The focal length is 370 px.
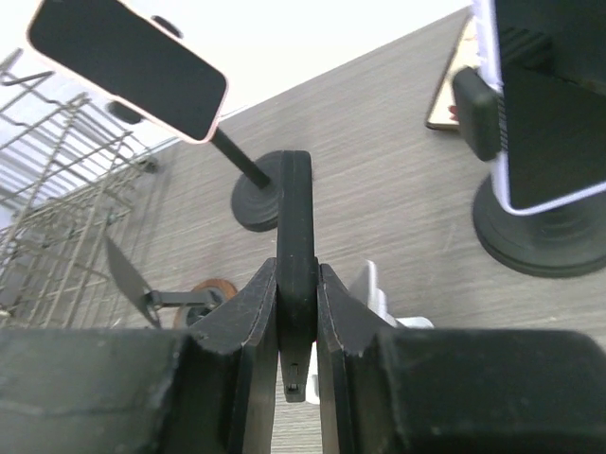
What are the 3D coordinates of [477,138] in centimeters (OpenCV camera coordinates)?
(6.8, -3.5, 14.5)

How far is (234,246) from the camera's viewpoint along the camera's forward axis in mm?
445

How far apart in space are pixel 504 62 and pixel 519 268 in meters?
0.193

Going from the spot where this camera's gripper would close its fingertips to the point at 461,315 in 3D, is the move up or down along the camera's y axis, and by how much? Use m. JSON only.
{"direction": "down", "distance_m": 0.050}

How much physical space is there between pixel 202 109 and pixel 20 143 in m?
0.489

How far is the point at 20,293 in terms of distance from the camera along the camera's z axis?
629mm

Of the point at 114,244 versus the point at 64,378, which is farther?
the point at 114,244

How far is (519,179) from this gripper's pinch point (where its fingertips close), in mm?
107

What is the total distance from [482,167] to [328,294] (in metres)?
0.284

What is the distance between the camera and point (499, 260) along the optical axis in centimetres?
28.5

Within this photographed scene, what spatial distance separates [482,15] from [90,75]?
0.273m

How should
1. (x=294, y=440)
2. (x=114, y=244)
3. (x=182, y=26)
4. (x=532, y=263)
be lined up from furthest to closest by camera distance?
(x=182, y=26) → (x=114, y=244) → (x=294, y=440) → (x=532, y=263)

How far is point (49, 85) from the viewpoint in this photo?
21.54 inches

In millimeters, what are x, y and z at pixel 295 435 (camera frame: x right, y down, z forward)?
(-7, 169, 298)

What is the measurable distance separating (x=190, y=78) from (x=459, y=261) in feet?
0.906

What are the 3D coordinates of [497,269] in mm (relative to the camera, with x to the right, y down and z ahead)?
(149, 33, 284)

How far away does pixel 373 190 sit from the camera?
1.254 ft

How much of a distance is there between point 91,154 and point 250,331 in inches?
25.21

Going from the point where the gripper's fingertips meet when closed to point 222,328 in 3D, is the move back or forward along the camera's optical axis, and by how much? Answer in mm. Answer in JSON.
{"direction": "back", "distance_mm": 70}

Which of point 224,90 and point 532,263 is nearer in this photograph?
point 532,263

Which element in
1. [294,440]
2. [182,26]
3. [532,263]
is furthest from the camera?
[182,26]

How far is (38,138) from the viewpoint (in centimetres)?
60.6

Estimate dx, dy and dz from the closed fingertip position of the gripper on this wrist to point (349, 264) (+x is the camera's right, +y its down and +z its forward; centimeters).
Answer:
(4.6, 1.8, 20.3)

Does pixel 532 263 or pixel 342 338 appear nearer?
pixel 342 338

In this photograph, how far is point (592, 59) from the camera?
12.5cm

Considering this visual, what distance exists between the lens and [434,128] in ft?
1.191

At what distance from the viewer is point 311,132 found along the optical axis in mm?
478
